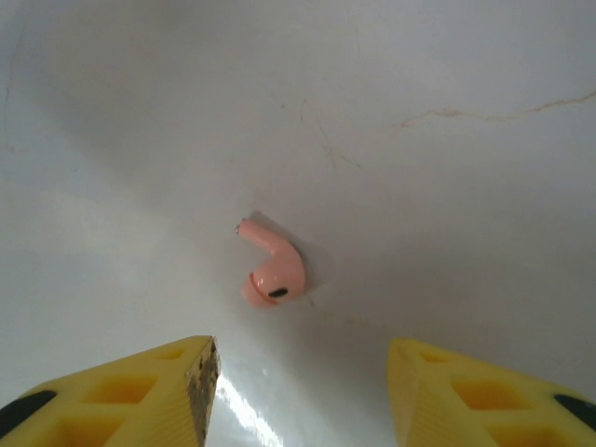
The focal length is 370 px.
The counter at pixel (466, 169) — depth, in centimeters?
Around 11.0 centimeters.
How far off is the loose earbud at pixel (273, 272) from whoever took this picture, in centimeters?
It's about 11.3 centimeters away.
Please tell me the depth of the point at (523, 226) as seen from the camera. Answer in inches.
4.1 inches or so.
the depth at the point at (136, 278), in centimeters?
About 14.3 centimeters.
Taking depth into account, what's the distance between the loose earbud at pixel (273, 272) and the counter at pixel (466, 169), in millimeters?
It comes to 67 millimeters.
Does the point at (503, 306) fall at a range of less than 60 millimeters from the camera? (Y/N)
N
